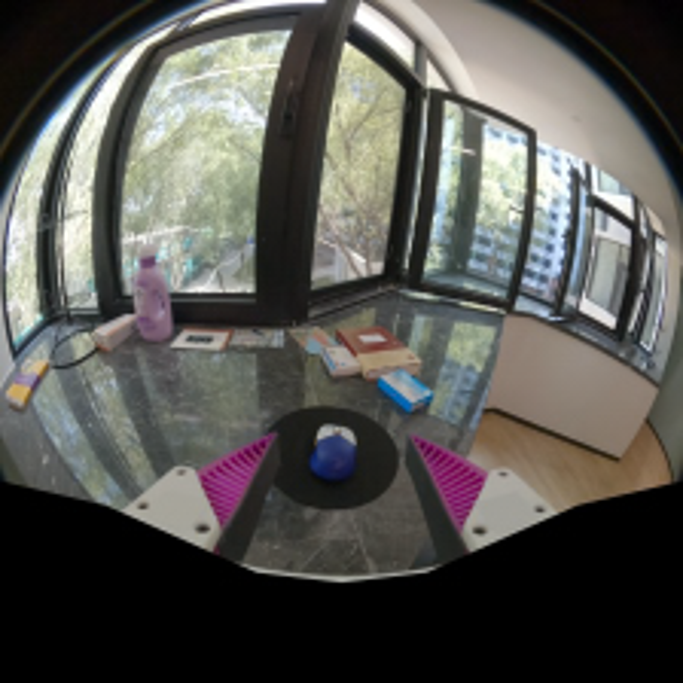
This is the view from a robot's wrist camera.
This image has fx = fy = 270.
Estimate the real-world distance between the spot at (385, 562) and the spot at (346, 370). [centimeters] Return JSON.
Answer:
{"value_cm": 42.3}
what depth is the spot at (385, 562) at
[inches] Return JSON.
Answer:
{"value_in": 9.3}
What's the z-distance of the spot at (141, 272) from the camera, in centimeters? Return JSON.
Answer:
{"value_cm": 54.3}
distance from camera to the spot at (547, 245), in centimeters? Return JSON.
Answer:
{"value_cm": 131.8}
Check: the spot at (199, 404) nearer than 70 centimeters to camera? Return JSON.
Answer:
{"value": true}
